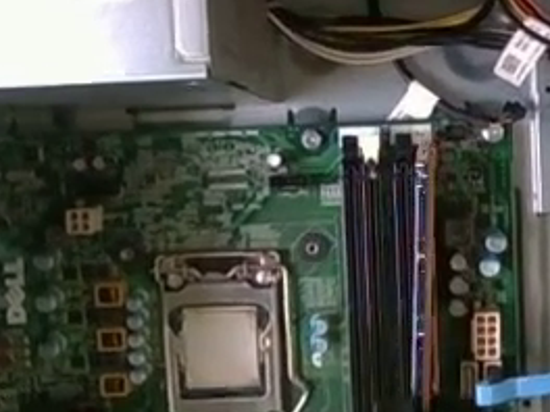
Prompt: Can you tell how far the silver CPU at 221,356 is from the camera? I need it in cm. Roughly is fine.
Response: 33 cm

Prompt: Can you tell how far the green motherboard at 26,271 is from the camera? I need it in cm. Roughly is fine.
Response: 35 cm

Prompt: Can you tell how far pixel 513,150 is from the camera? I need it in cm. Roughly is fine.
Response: 33 cm

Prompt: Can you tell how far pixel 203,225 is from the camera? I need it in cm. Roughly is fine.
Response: 34 cm

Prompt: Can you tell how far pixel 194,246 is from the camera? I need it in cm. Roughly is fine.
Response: 34 cm

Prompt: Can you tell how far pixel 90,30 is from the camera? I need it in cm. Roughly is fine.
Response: 19 cm

